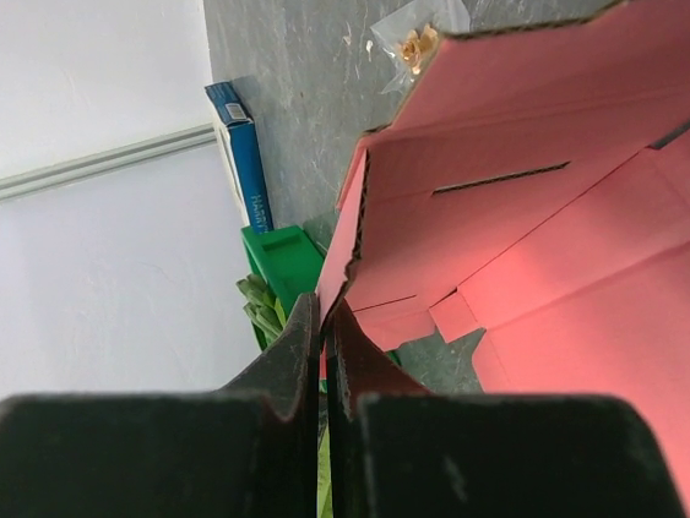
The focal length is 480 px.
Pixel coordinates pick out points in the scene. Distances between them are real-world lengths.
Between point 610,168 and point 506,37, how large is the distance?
0.267ft

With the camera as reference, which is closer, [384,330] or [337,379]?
[337,379]

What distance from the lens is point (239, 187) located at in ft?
2.032

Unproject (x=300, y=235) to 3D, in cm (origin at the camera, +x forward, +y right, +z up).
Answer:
(48.7, -4.5, 2.4)

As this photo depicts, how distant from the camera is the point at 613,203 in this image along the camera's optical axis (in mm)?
136

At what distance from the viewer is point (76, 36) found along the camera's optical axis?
598 millimetres

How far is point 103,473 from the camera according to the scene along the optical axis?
0.031 m

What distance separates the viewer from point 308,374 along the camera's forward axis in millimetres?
88

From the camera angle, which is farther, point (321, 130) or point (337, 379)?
point (321, 130)

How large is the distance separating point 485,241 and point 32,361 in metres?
0.838

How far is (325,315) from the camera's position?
0.397 feet

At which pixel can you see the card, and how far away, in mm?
(528, 235), 170 mm

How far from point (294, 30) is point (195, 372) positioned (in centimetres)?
63.3

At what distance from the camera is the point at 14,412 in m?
0.033

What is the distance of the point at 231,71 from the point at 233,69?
0.016 m

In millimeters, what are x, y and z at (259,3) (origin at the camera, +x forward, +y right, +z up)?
(379, -70, 208)

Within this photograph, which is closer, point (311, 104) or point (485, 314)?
point (485, 314)

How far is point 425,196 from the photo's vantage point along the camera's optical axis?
0.110 metres
